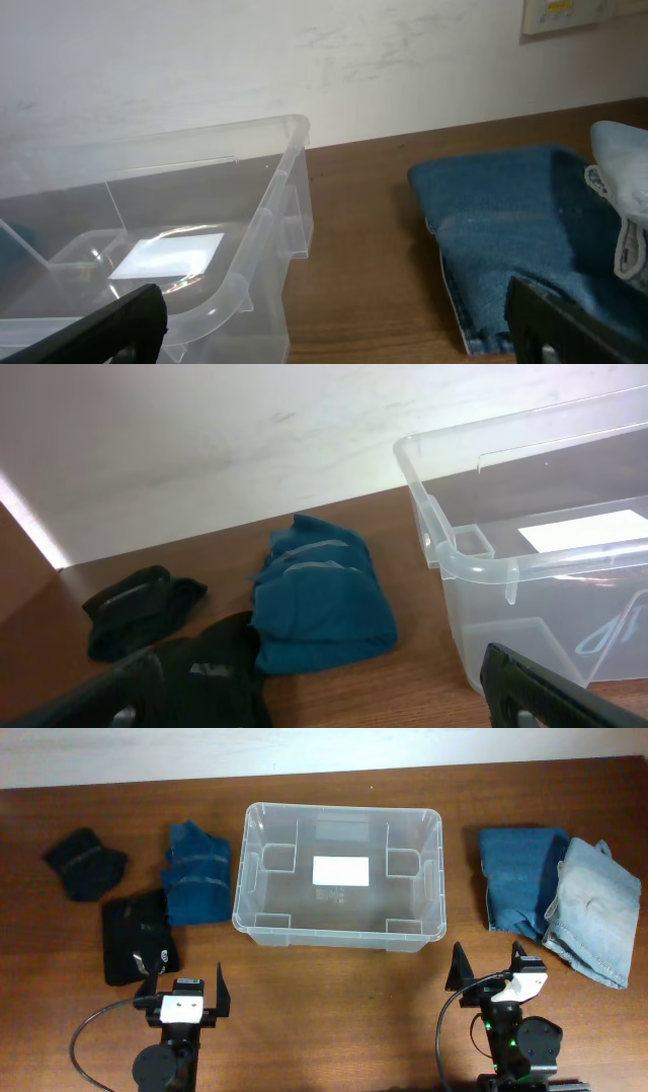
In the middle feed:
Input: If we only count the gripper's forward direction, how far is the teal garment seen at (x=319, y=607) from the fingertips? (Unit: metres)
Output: 0.155 metres
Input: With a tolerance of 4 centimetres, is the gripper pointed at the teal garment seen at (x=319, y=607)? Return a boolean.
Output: false
